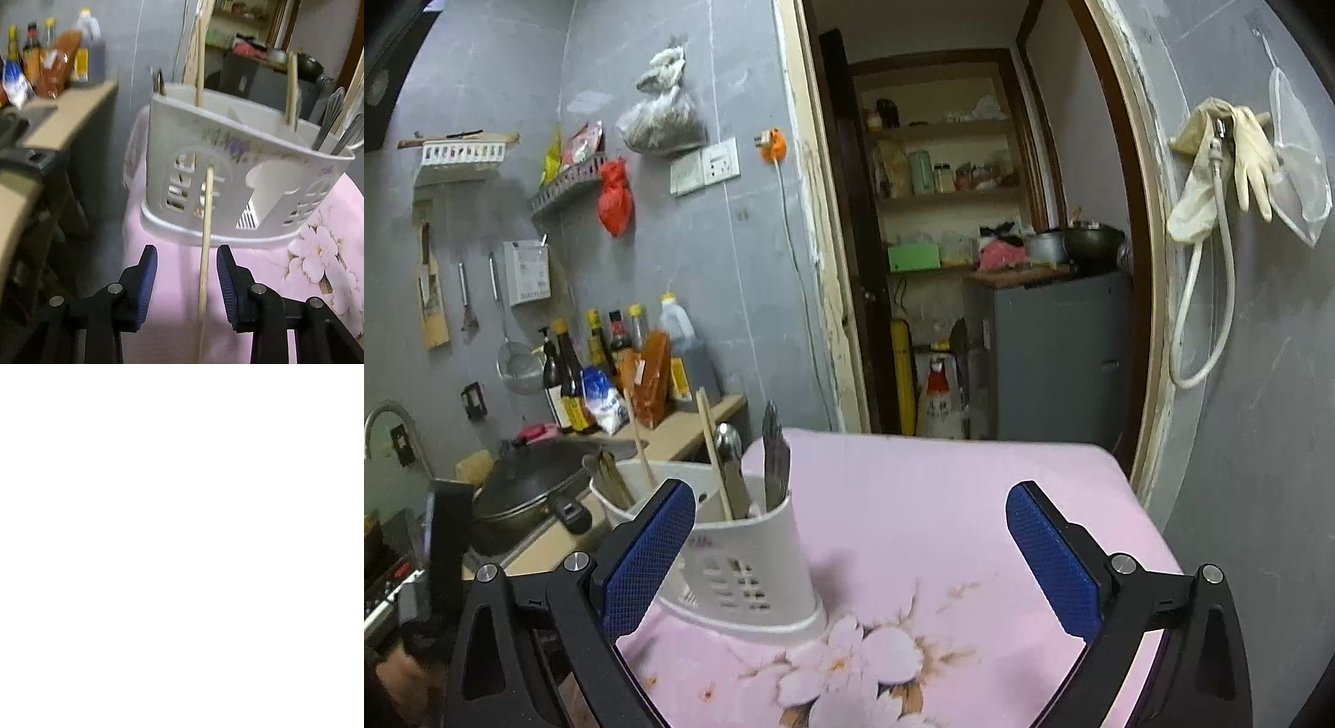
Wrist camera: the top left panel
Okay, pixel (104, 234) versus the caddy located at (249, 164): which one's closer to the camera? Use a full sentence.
Of pixel (104, 234) and the caddy located at (249, 164), the camera is closer to the caddy located at (249, 164).
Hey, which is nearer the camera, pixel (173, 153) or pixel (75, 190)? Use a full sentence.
In the depth comparison of pixel (173, 153) and pixel (75, 190), the closer one is pixel (173, 153).
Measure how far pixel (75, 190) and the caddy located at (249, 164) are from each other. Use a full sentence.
A string stretched from pixel (75, 190) to the caddy located at (249, 164) would measure 90.0 centimeters.
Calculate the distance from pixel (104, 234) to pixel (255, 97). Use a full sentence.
Pixel (255, 97) lies at a distance from pixel (104, 234) of about 107.5 centimeters.
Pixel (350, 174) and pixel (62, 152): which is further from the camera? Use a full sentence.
Comparing pixel (62, 152) and pixel (350, 174), the more distant object is pixel (350, 174).
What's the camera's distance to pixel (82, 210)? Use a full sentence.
Pixel (82, 210) appears at a camera distance of 88.6 centimeters.
